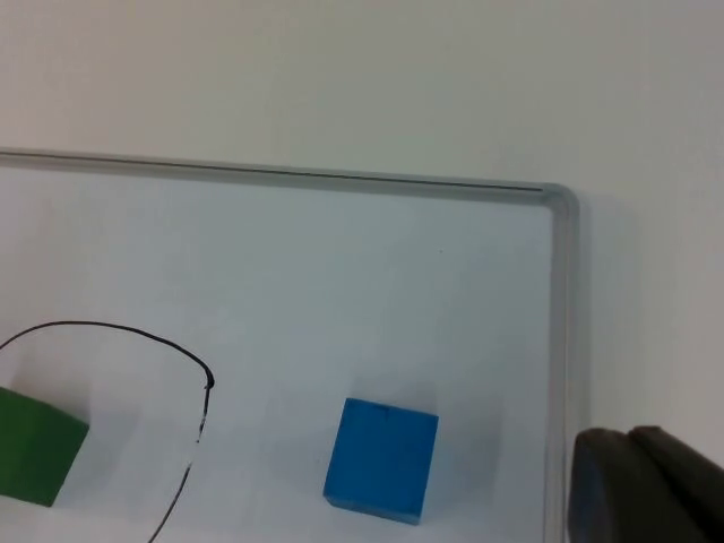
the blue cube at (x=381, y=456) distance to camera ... 34.3 cm
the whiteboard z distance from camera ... 44.3 cm
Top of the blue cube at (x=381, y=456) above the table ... 5.4 cm
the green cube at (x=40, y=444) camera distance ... 37.6 cm
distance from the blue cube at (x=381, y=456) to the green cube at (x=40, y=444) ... 18.7 cm
